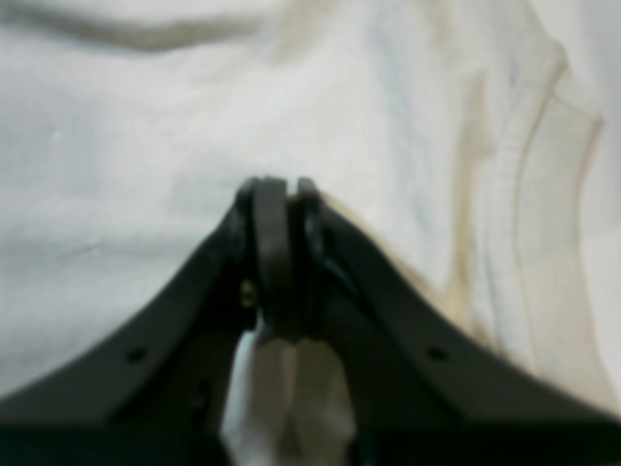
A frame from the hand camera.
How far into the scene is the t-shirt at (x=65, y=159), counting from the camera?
116 mm

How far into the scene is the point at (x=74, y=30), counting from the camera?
117 mm

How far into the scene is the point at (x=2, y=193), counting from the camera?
109 mm

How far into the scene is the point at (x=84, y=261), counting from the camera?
108 mm

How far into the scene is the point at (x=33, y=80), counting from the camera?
116 mm

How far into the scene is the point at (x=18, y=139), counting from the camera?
113 mm

